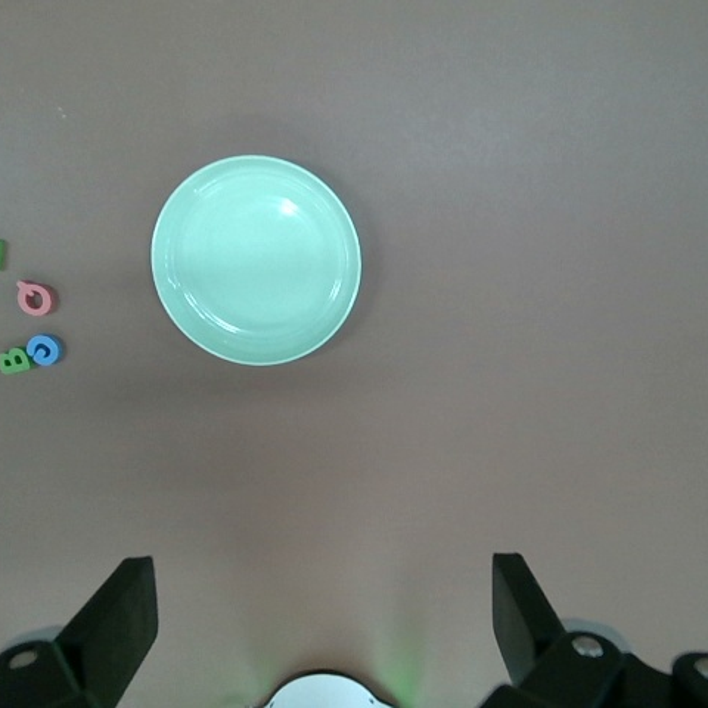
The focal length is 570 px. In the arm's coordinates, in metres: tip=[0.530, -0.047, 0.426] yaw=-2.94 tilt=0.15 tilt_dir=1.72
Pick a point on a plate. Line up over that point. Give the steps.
Plate: at (255, 242)
Where the gripper would land: (349, 309)
Offset right in the picture ≈ -0.091 m
Offset up in the picture ≈ 0.065 m
Picture right, in the arm's axes = (cos(yaw), sin(yaw)) = (cos(-2.94), sin(-2.94)) = (-0.980, -0.200)
Picture up, in the arm's axes = (-sin(yaw), cos(yaw)) = (0.200, -0.980)
Move = offset right × picture right + offset up × picture up = -0.091 × (-0.980, -0.200) + 0.065 × (0.200, -0.980) = (0.102, -0.046) m
Target = tip + move = (0.530, -0.047) + (0.102, -0.046) = (0.632, -0.093) m
Length of the move = √(0.102² + (-0.046)²) = 0.112 m
Already lined up (within 0.02 m)? 0.112 ≥ 0.02, so no
